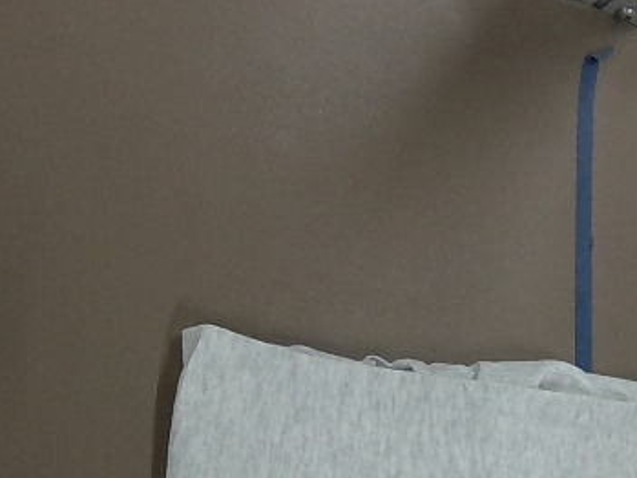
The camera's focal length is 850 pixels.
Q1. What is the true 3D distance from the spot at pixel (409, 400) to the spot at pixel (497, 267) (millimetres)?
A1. 80 mm

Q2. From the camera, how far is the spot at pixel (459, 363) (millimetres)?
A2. 360 mm

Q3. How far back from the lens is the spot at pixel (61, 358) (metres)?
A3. 0.29 m

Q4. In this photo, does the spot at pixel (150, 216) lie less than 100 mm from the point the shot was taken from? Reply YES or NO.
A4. NO

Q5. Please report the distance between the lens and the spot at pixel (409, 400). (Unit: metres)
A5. 0.34 m

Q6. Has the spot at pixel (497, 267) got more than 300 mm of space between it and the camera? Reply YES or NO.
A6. YES

